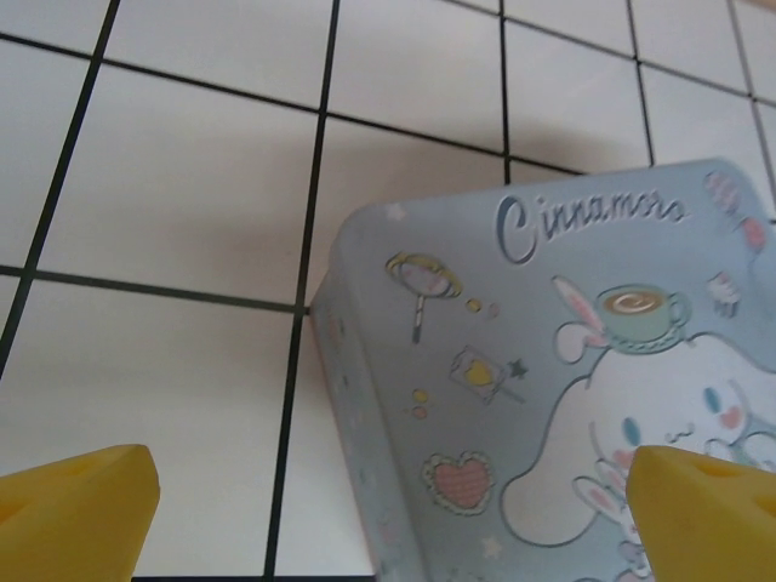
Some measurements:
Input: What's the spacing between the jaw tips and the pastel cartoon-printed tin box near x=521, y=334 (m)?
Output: approximately 0.063 meters
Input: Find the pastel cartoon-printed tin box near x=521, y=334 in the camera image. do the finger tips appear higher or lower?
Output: lower
